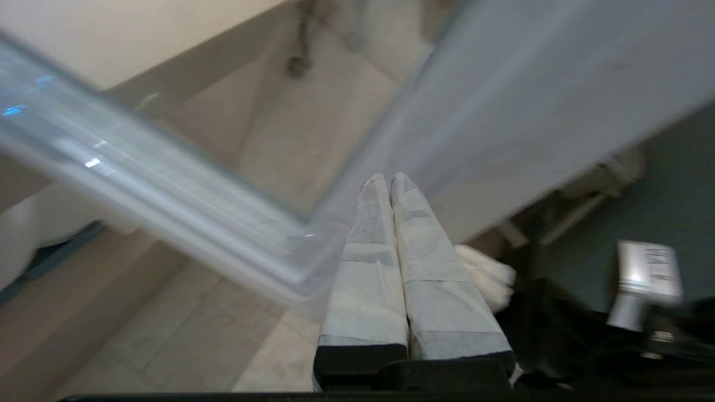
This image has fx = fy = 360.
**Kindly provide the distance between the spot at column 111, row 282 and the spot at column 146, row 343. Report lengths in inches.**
18.0 in

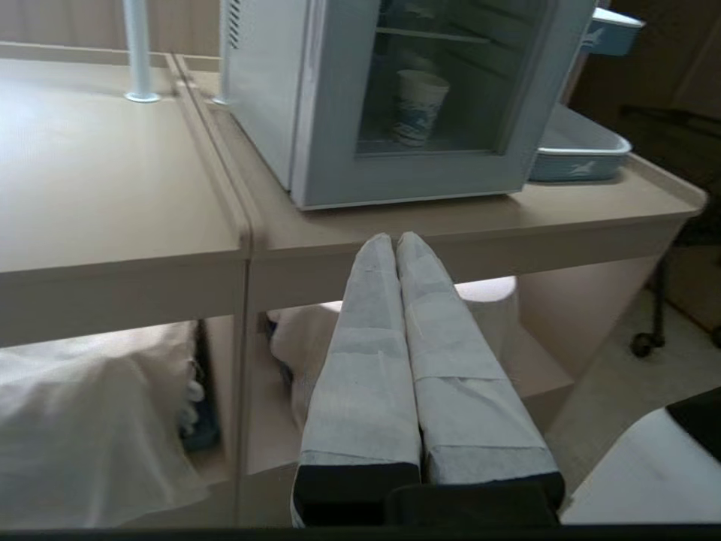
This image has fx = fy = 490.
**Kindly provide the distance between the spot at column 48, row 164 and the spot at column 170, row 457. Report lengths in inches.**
19.2 in

